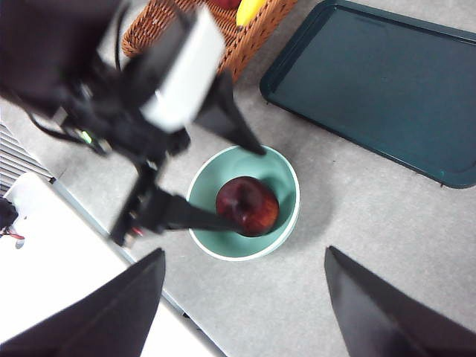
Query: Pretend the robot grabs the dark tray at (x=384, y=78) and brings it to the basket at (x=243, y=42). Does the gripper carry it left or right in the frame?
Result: left
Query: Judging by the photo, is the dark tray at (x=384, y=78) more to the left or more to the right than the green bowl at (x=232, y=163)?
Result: right
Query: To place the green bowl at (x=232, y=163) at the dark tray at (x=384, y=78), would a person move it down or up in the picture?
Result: up
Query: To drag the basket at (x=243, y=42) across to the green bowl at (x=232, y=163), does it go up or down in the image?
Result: down
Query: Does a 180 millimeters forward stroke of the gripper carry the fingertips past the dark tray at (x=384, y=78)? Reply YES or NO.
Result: NO
